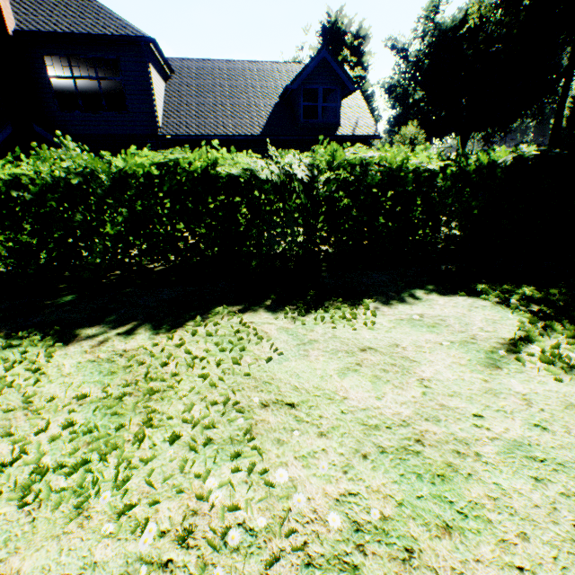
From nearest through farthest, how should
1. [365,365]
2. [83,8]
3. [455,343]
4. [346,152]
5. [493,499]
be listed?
1. [493,499]
2. [365,365]
3. [455,343]
4. [346,152]
5. [83,8]

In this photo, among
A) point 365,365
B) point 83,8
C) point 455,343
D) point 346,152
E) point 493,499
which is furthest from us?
point 83,8

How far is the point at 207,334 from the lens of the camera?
3.65 meters

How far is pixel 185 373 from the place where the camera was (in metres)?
3.09

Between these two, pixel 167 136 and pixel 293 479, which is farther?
pixel 167 136

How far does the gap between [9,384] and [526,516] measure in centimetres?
465

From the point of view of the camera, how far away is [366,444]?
7.33ft

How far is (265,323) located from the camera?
4020mm

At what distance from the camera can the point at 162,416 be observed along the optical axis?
8.71ft

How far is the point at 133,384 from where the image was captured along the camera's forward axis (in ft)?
10.2

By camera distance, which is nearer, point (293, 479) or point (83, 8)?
point (293, 479)

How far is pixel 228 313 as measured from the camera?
158 inches

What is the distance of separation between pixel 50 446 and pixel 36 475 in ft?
1.03

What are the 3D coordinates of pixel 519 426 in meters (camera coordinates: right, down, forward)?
(1.90, 1.14, 2.35)

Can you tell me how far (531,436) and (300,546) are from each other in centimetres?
198

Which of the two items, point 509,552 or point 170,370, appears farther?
point 170,370

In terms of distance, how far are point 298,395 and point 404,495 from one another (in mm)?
1116

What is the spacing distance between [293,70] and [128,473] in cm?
2032

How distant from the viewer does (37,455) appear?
2346 millimetres

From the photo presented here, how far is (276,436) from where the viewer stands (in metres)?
2.31

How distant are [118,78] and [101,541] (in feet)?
51.6

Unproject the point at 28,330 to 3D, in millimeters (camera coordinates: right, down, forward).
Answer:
(-3624, 597, 4020)

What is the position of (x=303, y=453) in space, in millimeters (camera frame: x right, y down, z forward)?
(119, 1252, 2172)
